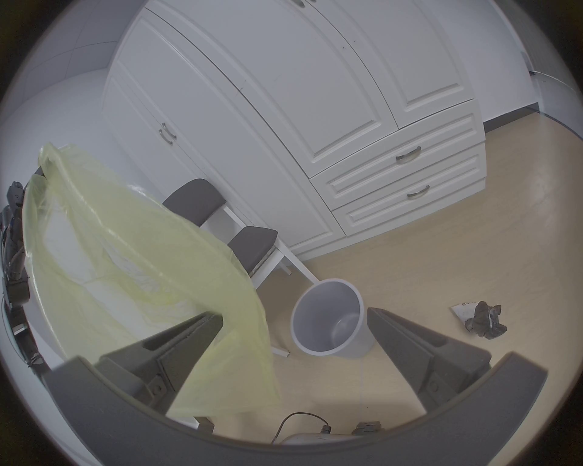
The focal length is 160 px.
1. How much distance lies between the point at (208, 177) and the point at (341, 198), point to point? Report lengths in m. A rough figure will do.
0.64
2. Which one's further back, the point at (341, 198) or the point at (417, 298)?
point at (341, 198)
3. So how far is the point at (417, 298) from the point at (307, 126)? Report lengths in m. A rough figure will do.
0.73
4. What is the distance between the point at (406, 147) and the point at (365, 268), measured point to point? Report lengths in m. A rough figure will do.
0.54
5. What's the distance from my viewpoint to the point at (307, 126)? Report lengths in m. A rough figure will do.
0.50
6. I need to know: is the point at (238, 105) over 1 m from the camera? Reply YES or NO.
NO
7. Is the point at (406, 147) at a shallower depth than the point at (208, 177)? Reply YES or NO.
YES
